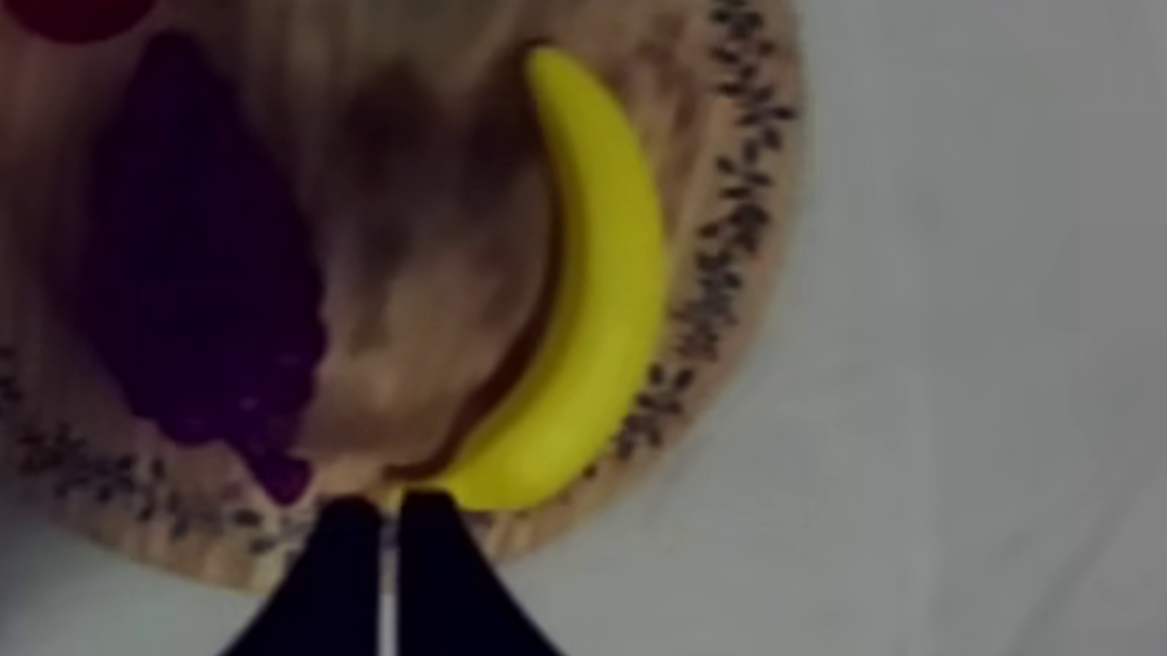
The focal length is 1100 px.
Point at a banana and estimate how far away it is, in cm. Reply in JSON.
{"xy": [589, 287], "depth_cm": 31.4}
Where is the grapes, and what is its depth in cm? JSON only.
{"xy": [193, 272], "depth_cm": 27.4}
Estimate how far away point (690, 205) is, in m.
0.34
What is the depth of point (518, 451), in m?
0.32
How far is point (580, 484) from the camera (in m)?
0.34
